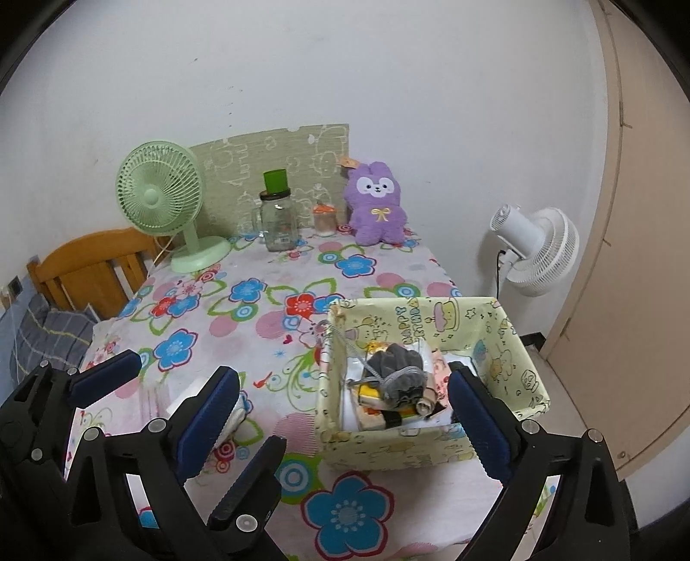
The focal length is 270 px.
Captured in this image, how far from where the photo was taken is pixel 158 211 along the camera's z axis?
0.42m

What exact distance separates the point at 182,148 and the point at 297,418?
1.653 feet

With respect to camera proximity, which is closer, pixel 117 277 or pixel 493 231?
pixel 493 231

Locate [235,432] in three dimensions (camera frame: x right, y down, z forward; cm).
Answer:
(-12.1, 15.4, 25.4)

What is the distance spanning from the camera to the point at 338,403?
0.24 meters

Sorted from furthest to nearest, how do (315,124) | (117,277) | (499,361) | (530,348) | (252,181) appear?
1. (530,348)
2. (117,277)
3. (252,181)
4. (315,124)
5. (499,361)

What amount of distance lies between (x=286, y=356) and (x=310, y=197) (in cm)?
47.4

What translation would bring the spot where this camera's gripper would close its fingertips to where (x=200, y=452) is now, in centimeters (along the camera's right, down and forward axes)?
(-4.8, 1.5, -6.1)

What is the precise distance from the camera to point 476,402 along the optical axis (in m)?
0.08

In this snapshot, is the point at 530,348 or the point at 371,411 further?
the point at 530,348

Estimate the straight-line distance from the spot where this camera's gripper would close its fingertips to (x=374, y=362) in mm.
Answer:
111

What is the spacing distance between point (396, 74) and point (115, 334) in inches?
34.29

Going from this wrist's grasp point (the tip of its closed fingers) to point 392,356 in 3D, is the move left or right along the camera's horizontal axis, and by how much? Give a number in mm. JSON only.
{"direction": "right", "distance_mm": 44}

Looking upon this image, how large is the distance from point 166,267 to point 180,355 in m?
0.36

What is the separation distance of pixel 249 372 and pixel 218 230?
52.4 cm

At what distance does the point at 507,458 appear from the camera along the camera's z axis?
0.06m

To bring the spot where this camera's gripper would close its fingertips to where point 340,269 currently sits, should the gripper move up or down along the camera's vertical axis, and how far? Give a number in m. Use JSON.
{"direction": "up", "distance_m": 0.088}

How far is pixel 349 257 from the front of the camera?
0.56 m

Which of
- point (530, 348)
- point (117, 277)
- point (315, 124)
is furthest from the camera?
point (530, 348)

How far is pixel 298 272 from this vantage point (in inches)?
20.57

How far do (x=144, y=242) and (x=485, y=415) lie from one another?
879 millimetres

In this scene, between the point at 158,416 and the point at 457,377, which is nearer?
the point at 457,377

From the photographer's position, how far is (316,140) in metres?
0.59

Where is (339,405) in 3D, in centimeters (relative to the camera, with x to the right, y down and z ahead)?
(-0.4, 10.9, 24.8)

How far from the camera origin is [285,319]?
0.41 meters

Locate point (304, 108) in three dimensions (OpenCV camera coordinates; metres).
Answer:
(-0.094, -0.461, 0.532)

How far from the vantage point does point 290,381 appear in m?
0.32
